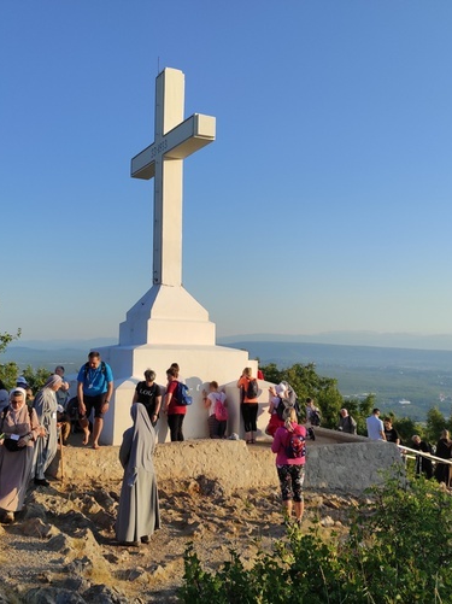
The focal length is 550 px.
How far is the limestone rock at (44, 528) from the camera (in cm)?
539.5
